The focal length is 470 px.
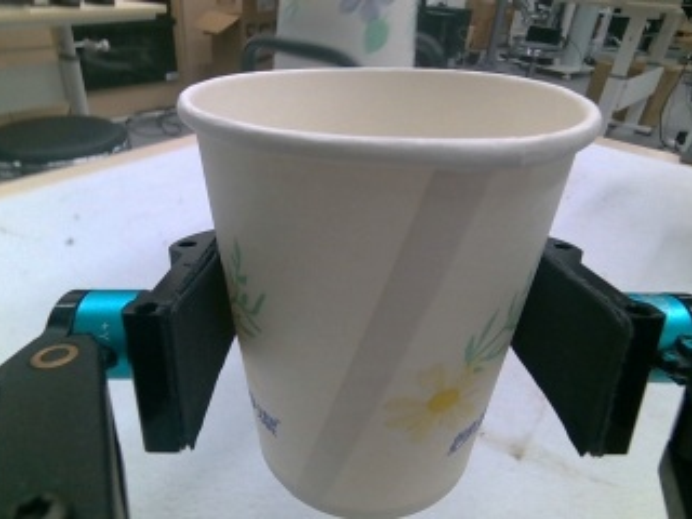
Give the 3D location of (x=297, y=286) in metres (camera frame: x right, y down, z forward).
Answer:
(-0.007, 0.004, 0.067)

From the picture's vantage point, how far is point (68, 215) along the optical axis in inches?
12.29

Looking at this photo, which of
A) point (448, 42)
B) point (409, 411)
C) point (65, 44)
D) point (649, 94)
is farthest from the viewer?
point (448, 42)

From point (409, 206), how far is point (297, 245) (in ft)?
0.053

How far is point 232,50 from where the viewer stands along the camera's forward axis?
7.758 feet

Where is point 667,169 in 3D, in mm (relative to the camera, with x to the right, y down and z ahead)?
(337, -94, 503)

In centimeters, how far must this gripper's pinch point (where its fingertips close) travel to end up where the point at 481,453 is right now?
10.9

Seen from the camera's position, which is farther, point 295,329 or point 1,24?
point 1,24

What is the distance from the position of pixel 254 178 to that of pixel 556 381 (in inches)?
2.42

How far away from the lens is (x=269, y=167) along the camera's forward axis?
0.058m

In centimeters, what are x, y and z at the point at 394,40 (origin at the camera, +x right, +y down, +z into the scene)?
(2.1, -9.4, 19.9)

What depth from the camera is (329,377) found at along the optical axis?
0.075 m

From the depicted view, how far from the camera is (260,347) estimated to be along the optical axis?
3.19 inches

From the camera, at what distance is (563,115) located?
8.3 cm

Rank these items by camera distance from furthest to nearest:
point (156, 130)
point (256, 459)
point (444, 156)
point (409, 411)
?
1. point (156, 130)
2. point (256, 459)
3. point (409, 411)
4. point (444, 156)

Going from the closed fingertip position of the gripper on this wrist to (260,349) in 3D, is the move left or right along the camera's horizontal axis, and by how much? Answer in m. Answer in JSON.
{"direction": "left", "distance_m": 0.020}

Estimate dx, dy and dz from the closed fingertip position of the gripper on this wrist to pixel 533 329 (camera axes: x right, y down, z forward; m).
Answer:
(0.030, 0.007, -0.023)

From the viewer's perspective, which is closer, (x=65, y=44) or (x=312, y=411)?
(x=312, y=411)

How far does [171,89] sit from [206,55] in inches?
11.24

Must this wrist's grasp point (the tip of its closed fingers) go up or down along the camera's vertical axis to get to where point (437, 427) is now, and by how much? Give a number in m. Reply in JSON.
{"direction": "down", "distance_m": 0.023}

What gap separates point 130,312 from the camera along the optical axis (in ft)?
0.225

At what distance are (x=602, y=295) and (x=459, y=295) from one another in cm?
2.5

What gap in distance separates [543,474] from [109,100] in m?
2.677

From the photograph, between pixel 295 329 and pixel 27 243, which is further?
pixel 27 243

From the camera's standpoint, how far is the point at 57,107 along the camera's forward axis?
1681 mm

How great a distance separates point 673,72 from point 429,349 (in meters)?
3.613

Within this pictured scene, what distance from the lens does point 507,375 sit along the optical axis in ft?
0.726
